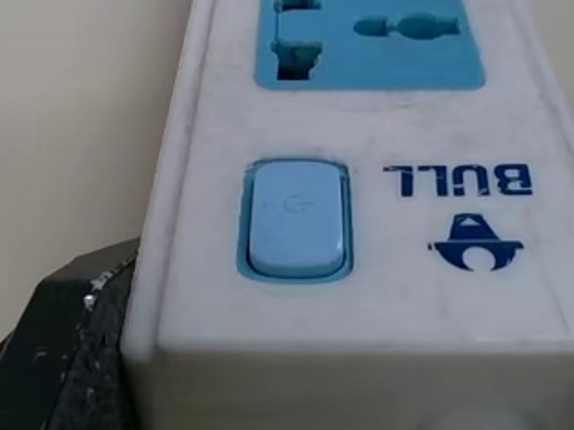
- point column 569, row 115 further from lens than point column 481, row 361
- yep
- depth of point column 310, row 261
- 80 mm.
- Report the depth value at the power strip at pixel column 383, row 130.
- The camera is 96 mm from the power strip at pixel column 383, row 130.
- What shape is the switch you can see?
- It is a rectangle with rounded corners.
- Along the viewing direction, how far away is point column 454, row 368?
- Roughly 75 mm from the viewpoint.
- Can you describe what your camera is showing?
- I see a close-up of a white BULL power strip with a light blue switch and a blue socket panel, with something dark at the lower left.
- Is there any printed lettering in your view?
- Yes, there is.
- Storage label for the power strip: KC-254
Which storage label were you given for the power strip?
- The storage label for the power strip is KC-254.
